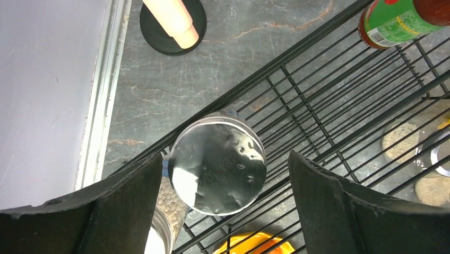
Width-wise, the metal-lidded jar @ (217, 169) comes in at six centimetres.
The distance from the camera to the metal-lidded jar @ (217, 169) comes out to thirteen centimetres.
